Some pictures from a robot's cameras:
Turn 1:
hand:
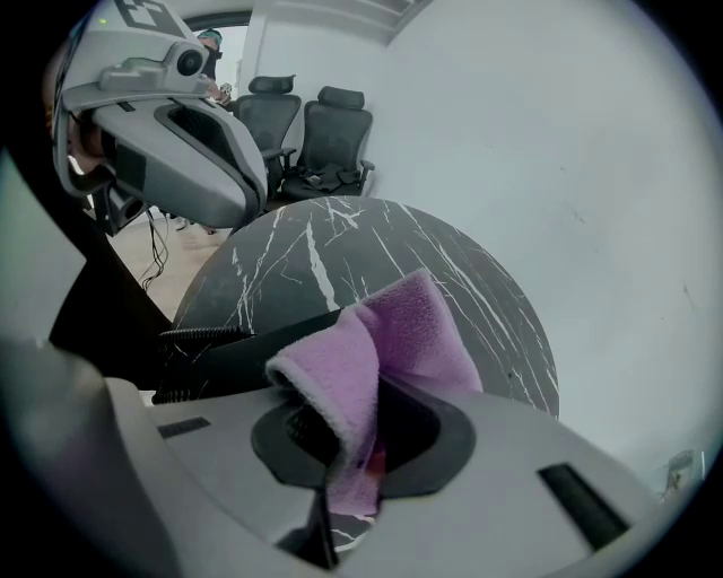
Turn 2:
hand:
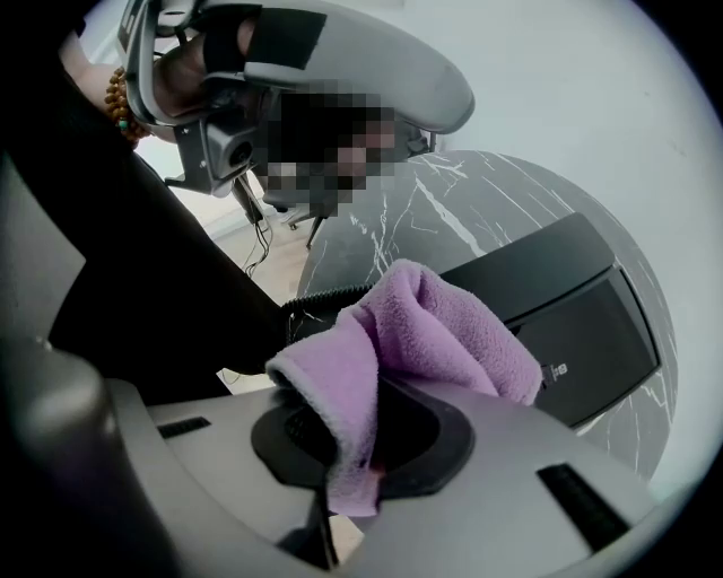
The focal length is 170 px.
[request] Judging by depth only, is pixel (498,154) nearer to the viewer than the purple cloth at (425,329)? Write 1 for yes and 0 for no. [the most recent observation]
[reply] 0
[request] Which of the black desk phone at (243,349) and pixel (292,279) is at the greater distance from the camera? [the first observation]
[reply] pixel (292,279)
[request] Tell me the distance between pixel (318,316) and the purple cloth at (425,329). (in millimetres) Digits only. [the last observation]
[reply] 116
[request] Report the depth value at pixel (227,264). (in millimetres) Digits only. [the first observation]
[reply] 221
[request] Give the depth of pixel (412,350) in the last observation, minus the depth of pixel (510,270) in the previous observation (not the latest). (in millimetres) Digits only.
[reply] -372
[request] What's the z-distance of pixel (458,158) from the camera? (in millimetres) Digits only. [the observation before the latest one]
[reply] 560
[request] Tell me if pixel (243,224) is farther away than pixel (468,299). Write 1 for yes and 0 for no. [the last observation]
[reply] 1
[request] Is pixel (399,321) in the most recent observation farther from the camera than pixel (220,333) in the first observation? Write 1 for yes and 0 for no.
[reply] 0
